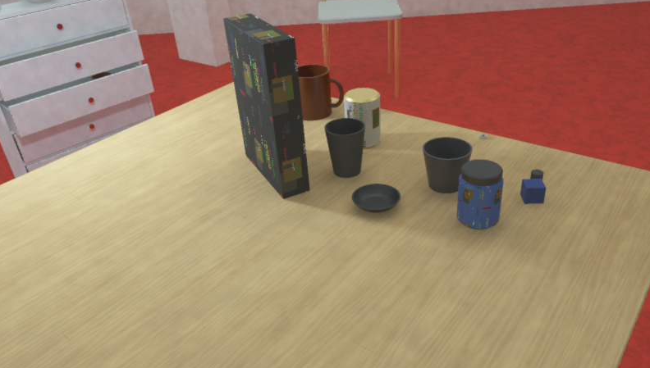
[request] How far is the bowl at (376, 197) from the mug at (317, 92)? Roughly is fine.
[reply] 382 mm
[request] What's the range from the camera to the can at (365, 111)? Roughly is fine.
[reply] 1105 mm
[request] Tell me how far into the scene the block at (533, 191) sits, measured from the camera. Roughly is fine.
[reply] 923 mm
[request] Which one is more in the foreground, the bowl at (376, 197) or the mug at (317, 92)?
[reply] the bowl
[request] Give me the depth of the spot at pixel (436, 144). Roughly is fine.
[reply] 1006 mm
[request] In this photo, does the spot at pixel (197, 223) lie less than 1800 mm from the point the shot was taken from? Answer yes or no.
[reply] yes
